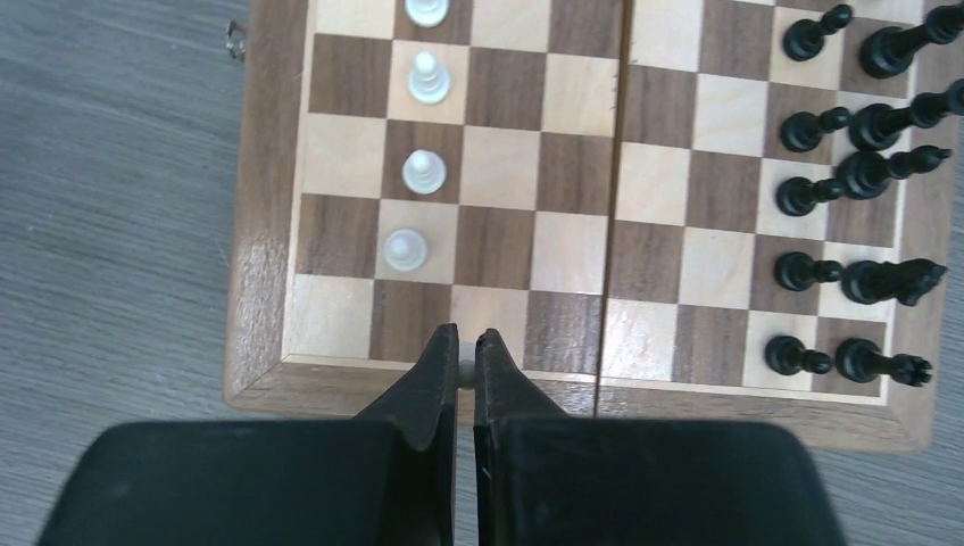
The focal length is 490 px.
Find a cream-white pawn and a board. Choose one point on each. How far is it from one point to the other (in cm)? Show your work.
Cream-white pawn: pixel (430, 79), depth ≈ 17.1 cm
Board: pixel (604, 226), depth ≈ 19.1 cm
Offset in the image plane ≈ 8.2 cm
Depth offset = 19.1 − 17.1 = 2.0 cm
Distance = √(offset in the image plane² + depth offset²) = √(8.2² + 2.0²) = 8.4 cm
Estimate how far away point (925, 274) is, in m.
0.170
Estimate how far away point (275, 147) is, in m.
0.186
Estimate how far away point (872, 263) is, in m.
0.193
